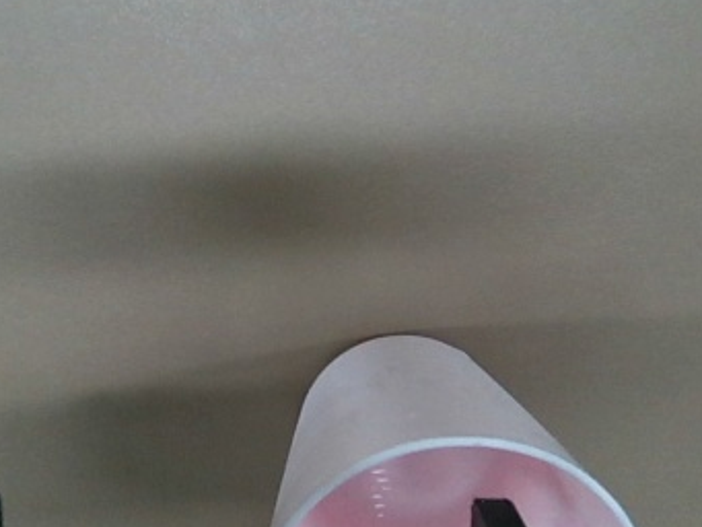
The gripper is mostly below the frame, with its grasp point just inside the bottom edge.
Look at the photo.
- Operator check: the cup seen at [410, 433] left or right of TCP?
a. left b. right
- b
